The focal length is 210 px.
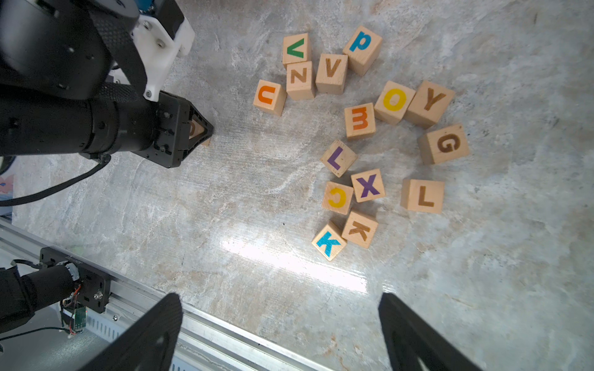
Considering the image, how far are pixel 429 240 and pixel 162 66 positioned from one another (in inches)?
13.00

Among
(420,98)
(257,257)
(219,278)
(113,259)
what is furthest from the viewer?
(113,259)

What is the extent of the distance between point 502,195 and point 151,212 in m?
0.47

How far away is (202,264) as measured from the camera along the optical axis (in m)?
0.33

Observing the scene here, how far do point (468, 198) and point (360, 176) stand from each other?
0.12 metres

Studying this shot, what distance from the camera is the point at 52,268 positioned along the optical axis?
38.4 centimetres

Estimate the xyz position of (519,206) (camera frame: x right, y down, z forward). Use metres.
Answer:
(0.237, 0.019, 0.209)

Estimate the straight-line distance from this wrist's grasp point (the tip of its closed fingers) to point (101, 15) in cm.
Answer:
16.4

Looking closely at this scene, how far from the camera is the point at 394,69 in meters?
0.24

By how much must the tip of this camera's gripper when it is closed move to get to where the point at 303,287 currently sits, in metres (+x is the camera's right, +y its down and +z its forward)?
(0.025, 0.076, 0.184)

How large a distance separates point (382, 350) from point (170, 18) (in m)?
0.41

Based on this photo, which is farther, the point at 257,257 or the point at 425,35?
the point at 257,257

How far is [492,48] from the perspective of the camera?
0.690ft

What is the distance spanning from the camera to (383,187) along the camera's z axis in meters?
0.22

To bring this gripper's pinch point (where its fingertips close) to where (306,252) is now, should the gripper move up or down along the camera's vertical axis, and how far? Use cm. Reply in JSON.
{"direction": "down", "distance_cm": 3.2}

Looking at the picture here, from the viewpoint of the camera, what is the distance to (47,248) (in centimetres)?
43.6

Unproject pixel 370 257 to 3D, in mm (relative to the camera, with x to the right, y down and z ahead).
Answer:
(105, 82, 252)

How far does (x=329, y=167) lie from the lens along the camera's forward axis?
233mm

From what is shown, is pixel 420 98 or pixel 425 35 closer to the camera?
pixel 420 98

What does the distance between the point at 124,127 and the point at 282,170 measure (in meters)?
0.17

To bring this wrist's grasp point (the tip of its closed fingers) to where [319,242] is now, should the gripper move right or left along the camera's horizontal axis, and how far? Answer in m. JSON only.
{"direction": "right", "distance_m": 0.040}

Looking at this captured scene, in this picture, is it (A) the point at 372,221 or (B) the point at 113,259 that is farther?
(B) the point at 113,259

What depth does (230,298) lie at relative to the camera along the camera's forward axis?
0.31 metres

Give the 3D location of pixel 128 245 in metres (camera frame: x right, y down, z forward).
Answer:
(-0.278, 0.101, 0.373)

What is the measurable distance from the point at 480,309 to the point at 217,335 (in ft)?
1.12

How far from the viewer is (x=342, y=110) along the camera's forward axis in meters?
0.26

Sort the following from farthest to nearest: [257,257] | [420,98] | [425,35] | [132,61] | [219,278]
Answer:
[219,278]
[257,257]
[425,35]
[420,98]
[132,61]
